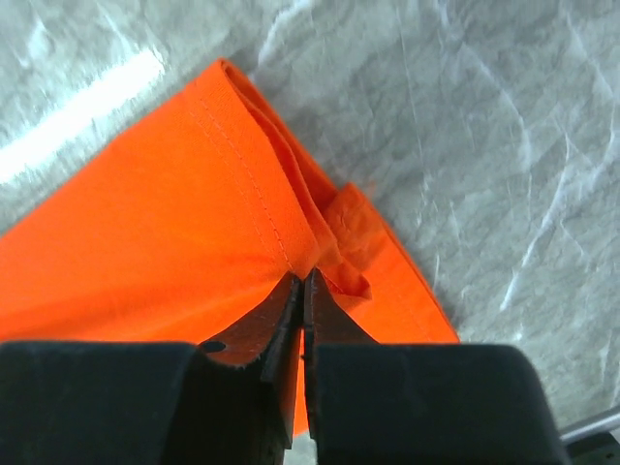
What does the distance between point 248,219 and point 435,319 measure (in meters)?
0.112

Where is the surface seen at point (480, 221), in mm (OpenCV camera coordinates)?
(78, -4, 182)

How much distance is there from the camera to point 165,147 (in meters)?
0.144

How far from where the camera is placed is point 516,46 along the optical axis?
0.480ft

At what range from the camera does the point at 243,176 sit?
0.484ft

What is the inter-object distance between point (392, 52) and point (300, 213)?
0.070m

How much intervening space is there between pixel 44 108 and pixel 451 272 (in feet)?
0.626

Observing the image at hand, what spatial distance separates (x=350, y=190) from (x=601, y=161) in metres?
0.118

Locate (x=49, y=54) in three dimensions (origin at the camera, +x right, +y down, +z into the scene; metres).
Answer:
(-0.094, -0.061, 0.132)

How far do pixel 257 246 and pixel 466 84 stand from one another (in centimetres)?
10.7

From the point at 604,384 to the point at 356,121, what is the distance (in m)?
0.251

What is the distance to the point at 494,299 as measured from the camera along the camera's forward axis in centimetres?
20.7

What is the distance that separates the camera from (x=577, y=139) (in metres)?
0.168

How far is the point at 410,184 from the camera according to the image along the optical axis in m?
0.169

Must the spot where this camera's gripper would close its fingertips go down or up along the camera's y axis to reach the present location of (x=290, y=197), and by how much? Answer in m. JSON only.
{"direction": "up", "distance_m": 0.031}

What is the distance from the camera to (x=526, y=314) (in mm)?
215

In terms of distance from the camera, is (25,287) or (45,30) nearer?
(45,30)

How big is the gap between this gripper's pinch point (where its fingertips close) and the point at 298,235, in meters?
0.016

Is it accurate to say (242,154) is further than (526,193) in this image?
No

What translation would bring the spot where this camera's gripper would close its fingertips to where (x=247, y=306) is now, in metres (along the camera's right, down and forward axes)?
(-0.027, 0.016, 0.024)

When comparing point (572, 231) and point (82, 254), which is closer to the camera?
point (82, 254)

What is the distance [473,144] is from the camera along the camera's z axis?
16.4 cm

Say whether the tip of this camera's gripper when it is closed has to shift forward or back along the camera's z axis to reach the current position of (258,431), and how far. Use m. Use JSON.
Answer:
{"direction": "back", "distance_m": 0.089}

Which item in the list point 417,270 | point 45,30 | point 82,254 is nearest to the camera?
point 45,30

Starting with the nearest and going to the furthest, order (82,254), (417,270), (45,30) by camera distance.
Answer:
(45,30), (82,254), (417,270)

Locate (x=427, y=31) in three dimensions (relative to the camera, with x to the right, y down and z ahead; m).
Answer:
(0.041, -0.074, 0.141)

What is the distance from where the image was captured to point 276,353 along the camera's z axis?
0.070 metres
